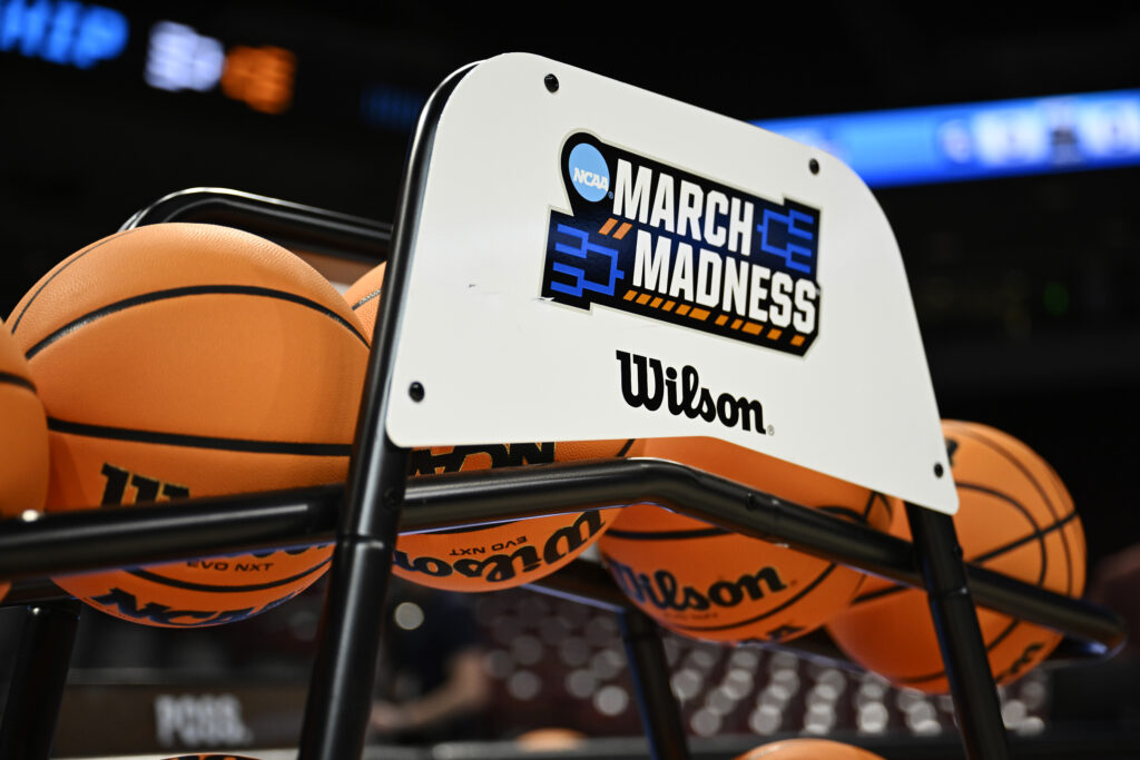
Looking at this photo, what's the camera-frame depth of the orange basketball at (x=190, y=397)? 1.09 m.
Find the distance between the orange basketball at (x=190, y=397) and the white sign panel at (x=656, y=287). 0.32 m.
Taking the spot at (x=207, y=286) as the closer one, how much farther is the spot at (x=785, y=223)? 0.17 m.
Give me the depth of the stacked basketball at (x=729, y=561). 1.39 m.
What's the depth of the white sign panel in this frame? 1.20 m.
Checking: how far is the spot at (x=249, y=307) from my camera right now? 1.13 m.
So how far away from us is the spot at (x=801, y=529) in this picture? 1.28 m.
